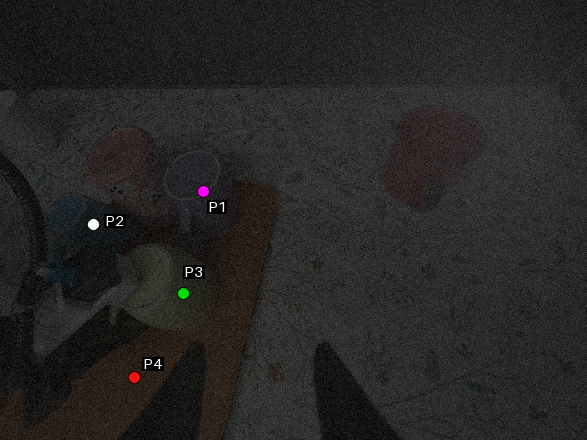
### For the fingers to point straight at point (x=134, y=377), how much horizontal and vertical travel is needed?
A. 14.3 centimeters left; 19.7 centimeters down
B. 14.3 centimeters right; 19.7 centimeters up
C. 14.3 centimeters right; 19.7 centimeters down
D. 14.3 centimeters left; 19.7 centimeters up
A.

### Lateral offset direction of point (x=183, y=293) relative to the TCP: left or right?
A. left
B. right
A.

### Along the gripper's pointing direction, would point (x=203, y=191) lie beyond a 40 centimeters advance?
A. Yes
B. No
B.

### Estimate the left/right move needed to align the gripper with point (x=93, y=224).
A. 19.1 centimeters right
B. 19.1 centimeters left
B.

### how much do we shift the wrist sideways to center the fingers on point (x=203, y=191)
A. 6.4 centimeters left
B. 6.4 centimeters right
A.

